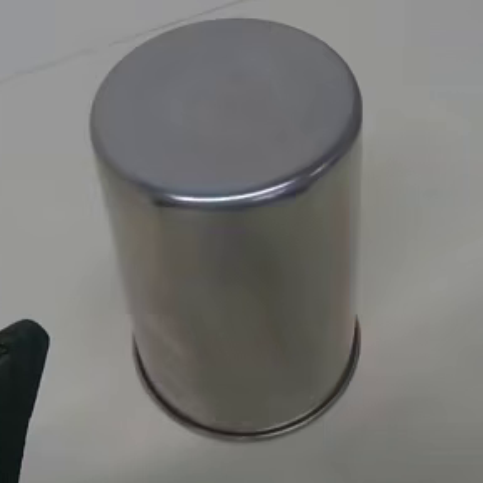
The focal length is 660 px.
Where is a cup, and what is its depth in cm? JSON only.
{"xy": [231, 224], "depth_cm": 11.2}
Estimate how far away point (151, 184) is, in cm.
11.1
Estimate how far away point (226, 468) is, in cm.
15.5
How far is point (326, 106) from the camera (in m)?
0.116
